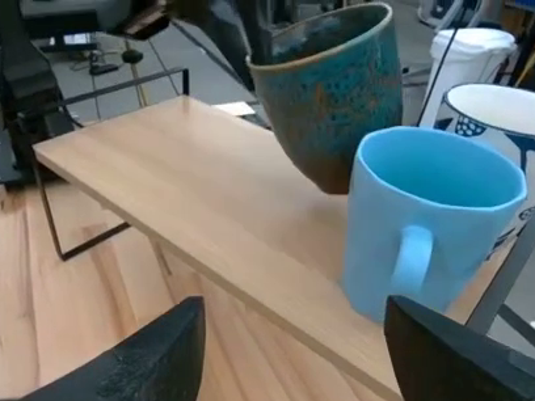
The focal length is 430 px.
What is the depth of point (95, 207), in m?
0.58
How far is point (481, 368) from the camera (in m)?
0.07
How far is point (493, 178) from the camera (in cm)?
23.9
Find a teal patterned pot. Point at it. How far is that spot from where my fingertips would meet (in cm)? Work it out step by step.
Where the fingertips would meet: pixel (300, 310), depth ≈ 10.9 cm
Teal patterned pot: pixel (329, 91), depth ≈ 25.9 cm
Ahead = object depth - fingertip depth = 25.9 - 10.9 = 15.0 cm
Right of the fingertips ≈ 3.2 cm
Down from the fingertips ≈ -10.9 cm
Total distance = √(ahead² + right² + down²) = √(15.0² + 3.2² + (-10.9)²) = 18.8 cm
